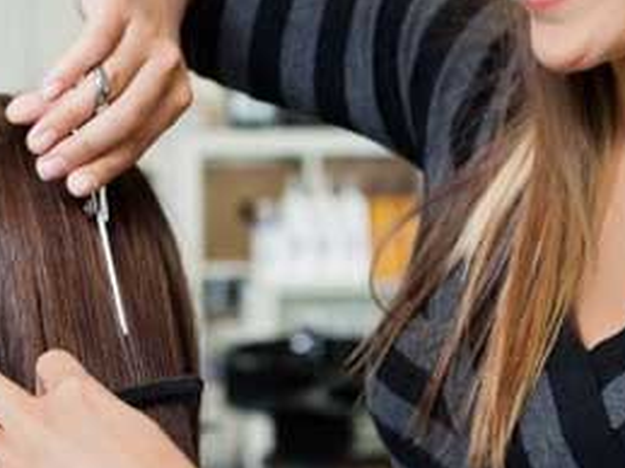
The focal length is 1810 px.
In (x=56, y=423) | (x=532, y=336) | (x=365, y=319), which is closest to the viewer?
(x=56, y=423)

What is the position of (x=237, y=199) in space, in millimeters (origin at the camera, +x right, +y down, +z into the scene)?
(-251, -117, 6082)

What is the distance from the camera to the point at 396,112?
53.3 inches

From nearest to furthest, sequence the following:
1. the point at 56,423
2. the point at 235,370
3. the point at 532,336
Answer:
the point at 56,423, the point at 532,336, the point at 235,370

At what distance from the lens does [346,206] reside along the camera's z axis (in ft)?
19.2

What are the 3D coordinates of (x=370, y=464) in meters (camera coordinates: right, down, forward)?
(0.12, 0.46, 3.70)

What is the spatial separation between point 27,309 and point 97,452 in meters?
0.38

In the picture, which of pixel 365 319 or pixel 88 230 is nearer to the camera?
pixel 88 230

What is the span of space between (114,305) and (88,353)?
4 centimetres

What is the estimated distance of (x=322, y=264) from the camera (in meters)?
5.79

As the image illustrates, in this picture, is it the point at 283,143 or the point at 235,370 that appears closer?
the point at 235,370

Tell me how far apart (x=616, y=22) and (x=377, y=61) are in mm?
376

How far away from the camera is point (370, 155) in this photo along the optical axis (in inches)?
243

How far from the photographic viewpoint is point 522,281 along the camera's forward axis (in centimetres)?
114

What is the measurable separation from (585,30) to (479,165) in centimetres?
28

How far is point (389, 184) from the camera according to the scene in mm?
6211

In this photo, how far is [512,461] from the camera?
1.09m

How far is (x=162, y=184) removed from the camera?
6088 millimetres

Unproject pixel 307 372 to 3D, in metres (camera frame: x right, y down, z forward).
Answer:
(-0.01, 0.32, 4.25)

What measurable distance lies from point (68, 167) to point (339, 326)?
4.75 metres

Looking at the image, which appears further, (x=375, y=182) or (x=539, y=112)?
(x=375, y=182)

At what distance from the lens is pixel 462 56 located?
1.31m

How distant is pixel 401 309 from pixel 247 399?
118 inches
